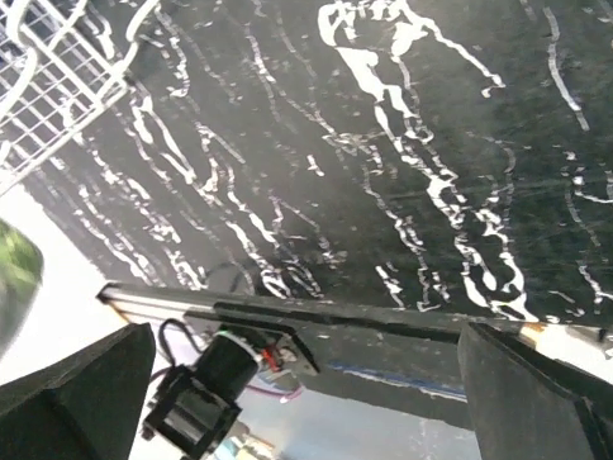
If I'm looking through this camera, how far away is pixel [190, 83]?
Approximately 354 mm.

Depth of the black marbled table near [535, 142] minus depth of pixel [518, 423]?
Approximately 141 mm.

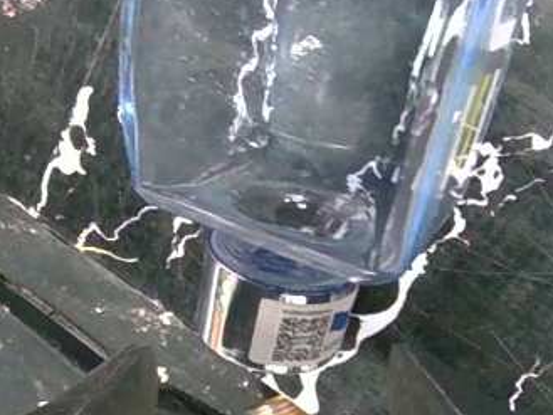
If I'm looking through this camera, how far away is pixel [96, 362]?
Approximately 230 mm.

Depth of pixel [175, 299] minus depth of pixel [552, 284]?
Approximately 37 mm.

